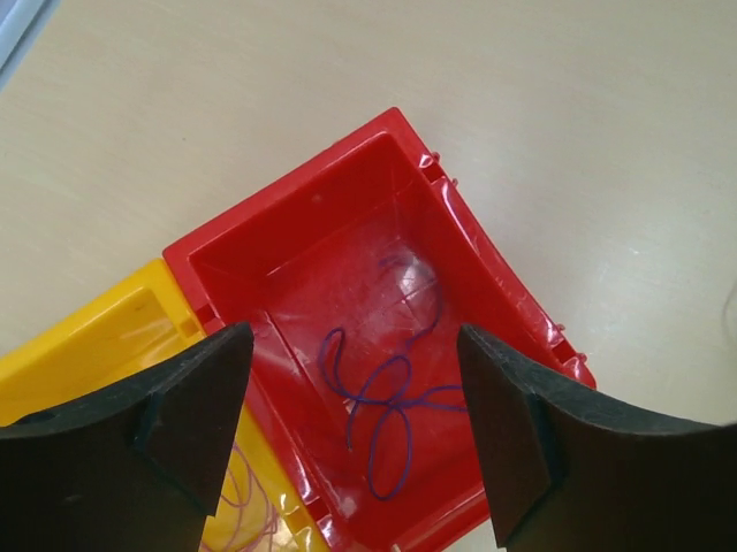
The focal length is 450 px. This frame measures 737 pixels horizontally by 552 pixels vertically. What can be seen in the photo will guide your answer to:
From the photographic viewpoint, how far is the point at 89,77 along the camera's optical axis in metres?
0.296

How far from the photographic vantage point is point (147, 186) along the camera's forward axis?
0.922ft

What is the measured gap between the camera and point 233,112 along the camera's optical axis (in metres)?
0.284

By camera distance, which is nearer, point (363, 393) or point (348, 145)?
point (348, 145)

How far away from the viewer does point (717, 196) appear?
0.833ft

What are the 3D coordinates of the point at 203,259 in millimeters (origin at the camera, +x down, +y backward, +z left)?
(-10, -196, 73)

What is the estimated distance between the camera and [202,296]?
0.607 ft

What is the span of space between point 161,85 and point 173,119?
2.6cm

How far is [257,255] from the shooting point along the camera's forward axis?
228mm

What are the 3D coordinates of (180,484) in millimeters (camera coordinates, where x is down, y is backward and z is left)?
(44, -97, 41)

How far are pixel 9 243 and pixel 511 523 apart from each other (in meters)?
0.329

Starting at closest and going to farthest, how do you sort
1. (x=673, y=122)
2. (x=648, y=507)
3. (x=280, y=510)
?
1. (x=648, y=507)
2. (x=280, y=510)
3. (x=673, y=122)

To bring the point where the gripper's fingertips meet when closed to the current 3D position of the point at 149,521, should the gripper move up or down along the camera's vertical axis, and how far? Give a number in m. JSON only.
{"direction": "down", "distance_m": 0.029}

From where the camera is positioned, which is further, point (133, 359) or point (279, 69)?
point (279, 69)

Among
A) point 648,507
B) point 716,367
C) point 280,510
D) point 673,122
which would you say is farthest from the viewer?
point 673,122

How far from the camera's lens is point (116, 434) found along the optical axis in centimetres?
7.3

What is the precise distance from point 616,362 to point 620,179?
0.105 metres

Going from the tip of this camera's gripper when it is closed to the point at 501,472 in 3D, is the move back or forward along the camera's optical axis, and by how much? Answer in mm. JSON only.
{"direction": "back", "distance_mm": 44}

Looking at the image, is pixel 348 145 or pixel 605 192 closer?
pixel 348 145

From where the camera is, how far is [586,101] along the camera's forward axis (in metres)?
0.267

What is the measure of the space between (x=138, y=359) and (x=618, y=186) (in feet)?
0.967

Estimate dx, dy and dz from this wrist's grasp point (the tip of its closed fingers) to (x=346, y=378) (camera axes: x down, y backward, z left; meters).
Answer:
(0.038, -0.102, 0.009)

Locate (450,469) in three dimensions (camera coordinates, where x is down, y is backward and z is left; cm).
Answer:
(10.1, -24.1, -4.2)

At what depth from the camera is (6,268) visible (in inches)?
11.05

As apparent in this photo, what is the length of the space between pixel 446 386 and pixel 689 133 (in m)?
0.204

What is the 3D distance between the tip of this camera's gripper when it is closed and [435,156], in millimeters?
88
